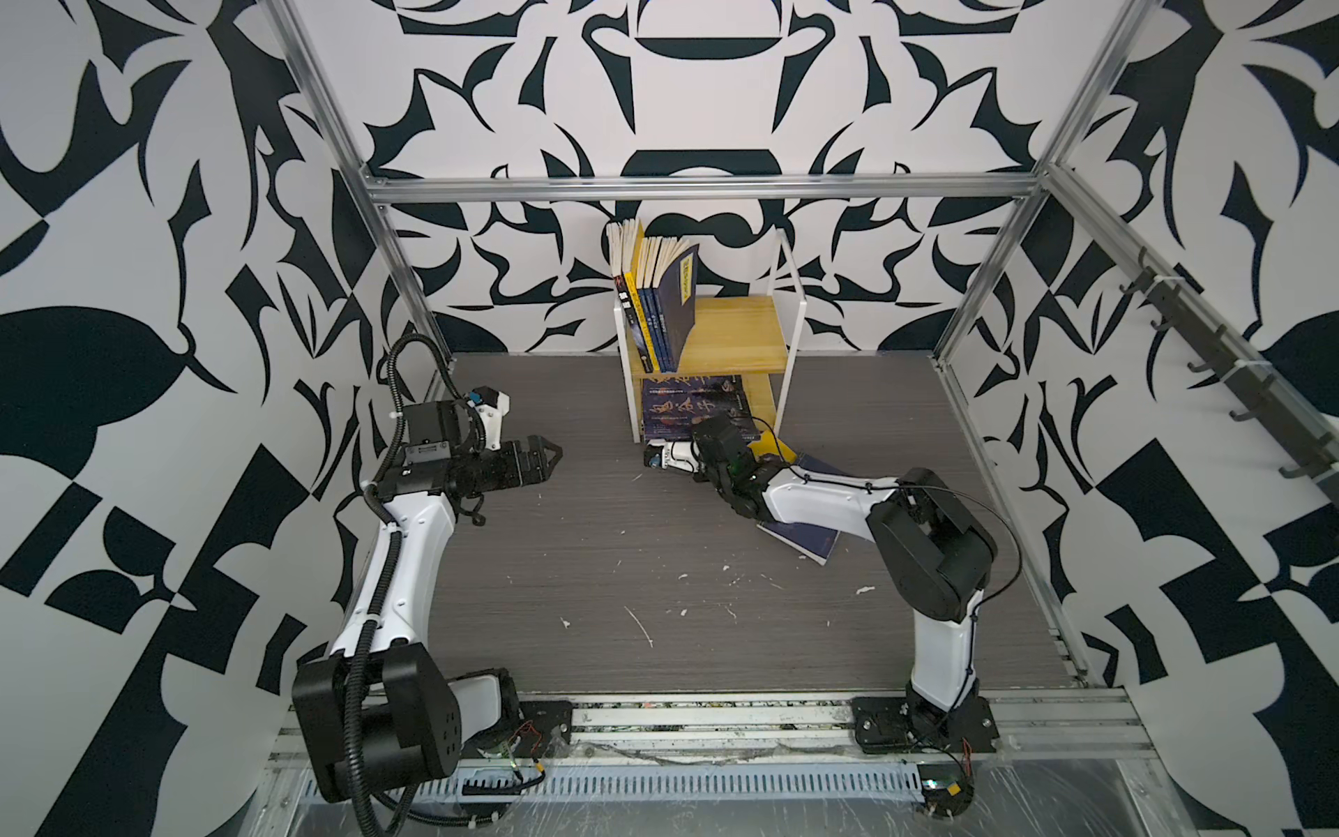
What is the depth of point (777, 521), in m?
0.699
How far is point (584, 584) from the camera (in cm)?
89.5
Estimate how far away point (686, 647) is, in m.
0.835
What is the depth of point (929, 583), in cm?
50.5
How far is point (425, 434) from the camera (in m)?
0.635
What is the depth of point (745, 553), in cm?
93.1
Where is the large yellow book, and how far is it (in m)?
(631, 277), 0.778 m
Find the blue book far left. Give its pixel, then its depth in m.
(657, 266), 0.822 m
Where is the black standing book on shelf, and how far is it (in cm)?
(618, 257), 79.2 cm
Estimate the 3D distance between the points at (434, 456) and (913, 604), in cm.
56.0
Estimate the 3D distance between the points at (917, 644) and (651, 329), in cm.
56.6
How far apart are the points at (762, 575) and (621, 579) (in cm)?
24.3
